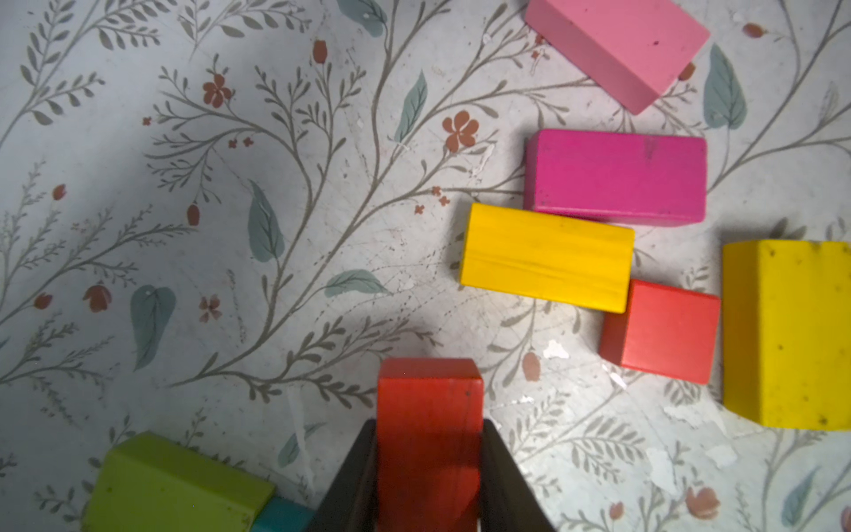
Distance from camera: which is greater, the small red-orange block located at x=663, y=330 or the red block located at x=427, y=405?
I'd go with the small red-orange block.
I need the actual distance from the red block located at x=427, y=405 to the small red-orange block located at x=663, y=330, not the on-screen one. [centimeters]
The distance is about 9 cm.
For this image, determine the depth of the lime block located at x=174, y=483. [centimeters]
It's 11 cm away.
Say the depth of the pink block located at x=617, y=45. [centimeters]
Somewhere near 11 cm.
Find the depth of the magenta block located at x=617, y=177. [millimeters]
I'd estimate 106 mm.
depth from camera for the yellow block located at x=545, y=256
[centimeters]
The camera is 11 cm from the yellow block located at x=545, y=256.
